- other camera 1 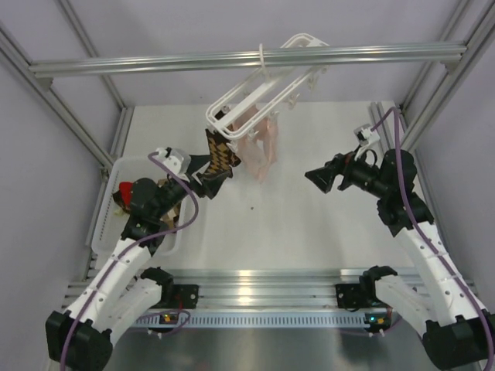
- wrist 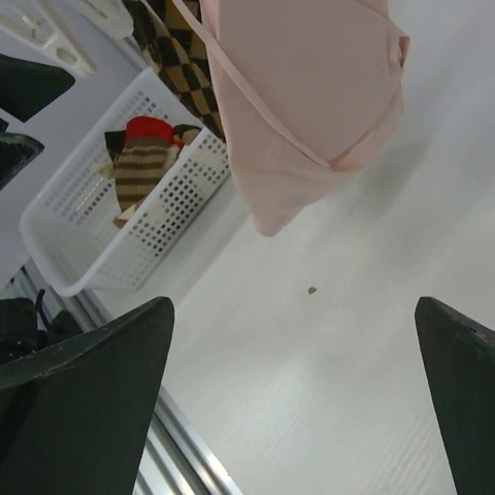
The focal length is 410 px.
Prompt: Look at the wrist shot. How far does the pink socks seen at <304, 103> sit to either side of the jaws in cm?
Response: right 0.5 cm

